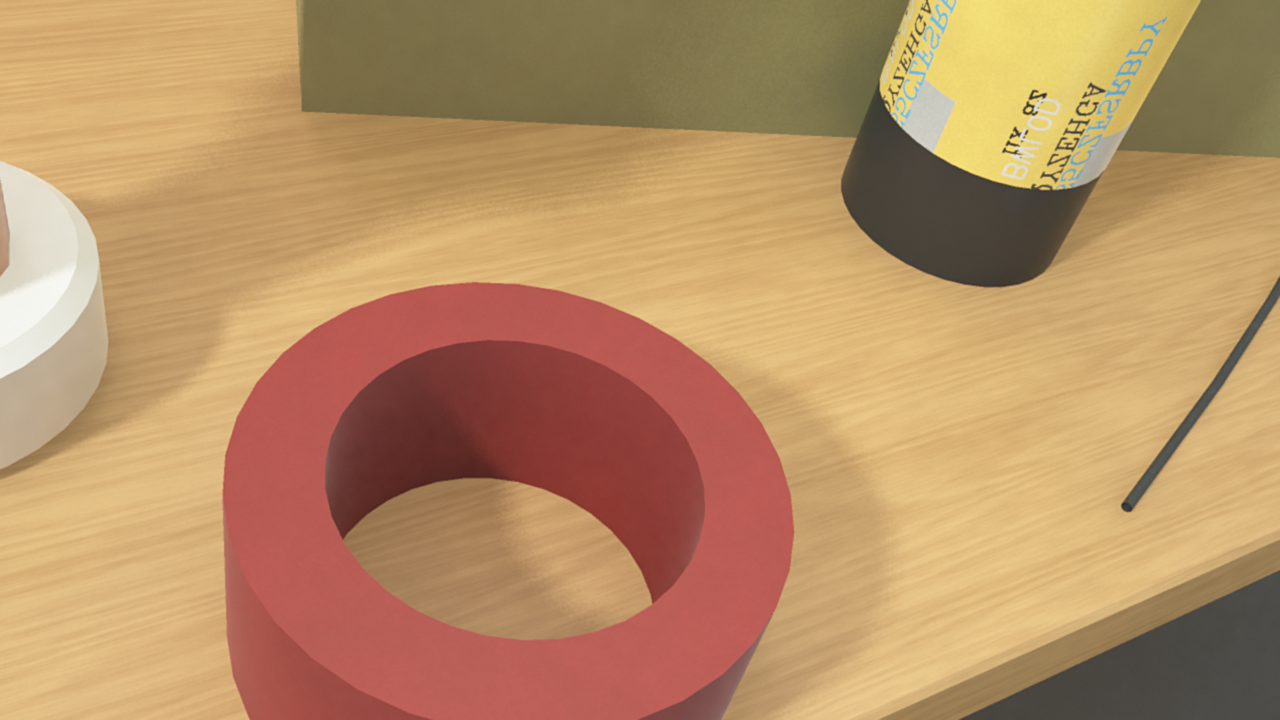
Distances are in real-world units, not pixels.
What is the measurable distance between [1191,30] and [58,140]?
37.4 centimetres

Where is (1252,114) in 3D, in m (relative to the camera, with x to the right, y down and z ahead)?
(0.232, -0.093, 0.492)

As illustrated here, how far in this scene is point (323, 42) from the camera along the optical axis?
0.39 m

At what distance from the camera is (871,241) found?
419 mm

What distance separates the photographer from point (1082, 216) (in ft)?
1.49

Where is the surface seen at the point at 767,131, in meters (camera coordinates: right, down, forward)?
(0.044, -0.079, 0.449)

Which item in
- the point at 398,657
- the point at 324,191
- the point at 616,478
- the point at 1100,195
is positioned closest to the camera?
the point at 398,657

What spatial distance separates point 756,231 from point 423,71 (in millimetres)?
115

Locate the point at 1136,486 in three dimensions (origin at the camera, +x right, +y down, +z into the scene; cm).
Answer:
(13.8, 3.5, 36.0)

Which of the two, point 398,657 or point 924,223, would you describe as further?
point 924,223

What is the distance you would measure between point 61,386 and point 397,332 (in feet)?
0.26

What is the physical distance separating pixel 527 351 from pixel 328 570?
0.241 ft

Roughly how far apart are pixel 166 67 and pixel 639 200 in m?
0.15

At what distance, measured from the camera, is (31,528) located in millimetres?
283

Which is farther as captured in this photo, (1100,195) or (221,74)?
(1100,195)

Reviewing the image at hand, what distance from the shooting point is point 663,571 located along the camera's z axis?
0.29 m

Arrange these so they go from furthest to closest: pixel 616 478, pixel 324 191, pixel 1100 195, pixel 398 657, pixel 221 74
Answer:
pixel 1100 195
pixel 221 74
pixel 324 191
pixel 616 478
pixel 398 657

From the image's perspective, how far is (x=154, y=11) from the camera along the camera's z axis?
0.43 m

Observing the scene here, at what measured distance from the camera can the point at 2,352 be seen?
0.27 metres

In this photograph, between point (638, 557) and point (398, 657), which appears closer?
point (398, 657)

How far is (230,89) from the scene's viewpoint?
406 millimetres

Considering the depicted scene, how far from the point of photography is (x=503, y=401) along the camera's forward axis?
0.30 metres

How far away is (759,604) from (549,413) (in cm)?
7.6
